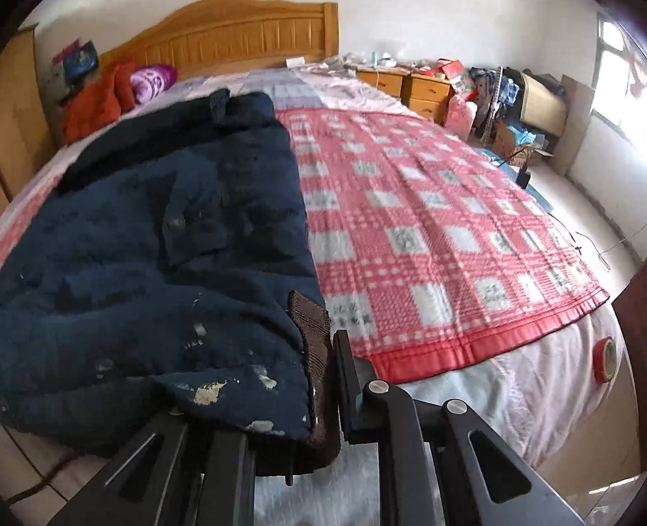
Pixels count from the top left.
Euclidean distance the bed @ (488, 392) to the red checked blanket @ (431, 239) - 17.3 cm
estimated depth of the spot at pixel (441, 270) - 24.0 cm
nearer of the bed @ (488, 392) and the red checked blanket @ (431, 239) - the bed
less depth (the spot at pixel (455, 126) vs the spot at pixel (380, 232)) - the spot at pixel (380, 232)
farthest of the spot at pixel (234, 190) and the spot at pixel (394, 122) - the spot at pixel (394, 122)
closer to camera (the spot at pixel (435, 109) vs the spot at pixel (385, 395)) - the spot at pixel (385, 395)
